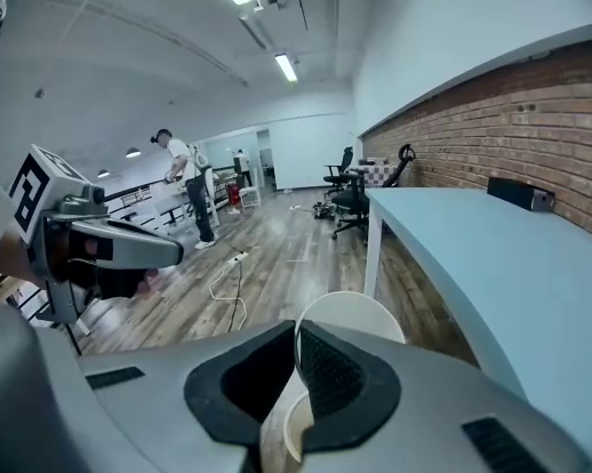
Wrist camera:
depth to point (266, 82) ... 4.05 meters.
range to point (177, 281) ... 1.55 meters.
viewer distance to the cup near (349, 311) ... 0.12 meters.
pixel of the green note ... No green note in this image.
